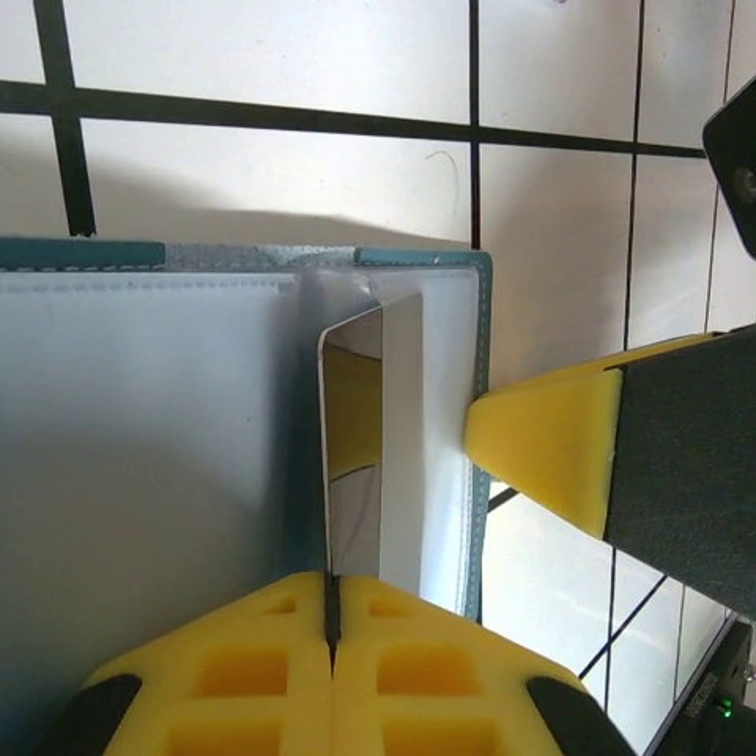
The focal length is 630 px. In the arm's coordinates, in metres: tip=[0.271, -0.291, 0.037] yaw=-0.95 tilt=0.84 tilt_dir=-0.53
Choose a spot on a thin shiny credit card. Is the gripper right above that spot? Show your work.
Thin shiny credit card: at (359, 440)
Where the gripper would land: (292, 587)
Error right in the image ≈ 0.019 m
Error up in the image ≈ 0.021 m
Image right, in the arm's axes = (cos(yaw), sin(yaw)) = (cos(-0.95), sin(-0.95)) = (0.582, -0.813)
Image up, in the arm's axes = (-sin(yaw), cos(yaw)) = (0.813, 0.582)
Move = error right * image right + error up * image up = 0.019 * (0.582, -0.813) + 0.021 * (0.813, 0.582) = (0.028, -0.003) m
New position = tip + move = (0.271, -0.291) + (0.028, -0.003) = (0.299, -0.294) m
Distance to move = sqrt(0.028^2 + (-0.003)^2) = 0.028 m
Lined up (within 0.02 m)? 0.028 >= 0.02, so no
